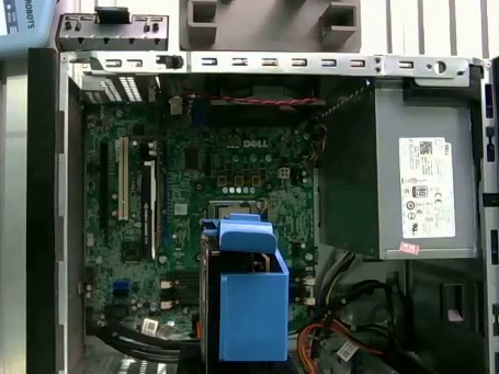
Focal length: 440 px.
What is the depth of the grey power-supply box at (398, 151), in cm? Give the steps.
Actual size ≈ 13.8 cm
Edge pixels: (398, 80), (399, 258)
Apparent size = sqrt((399 - 398)^2 + (258 - 80)^2) = 178 px
Depth = focal length * actual size / apparent size = 440 * 13.8 / 178 = 34.1 cm
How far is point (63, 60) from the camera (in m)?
0.311
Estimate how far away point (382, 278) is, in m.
0.482
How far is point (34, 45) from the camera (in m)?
0.444
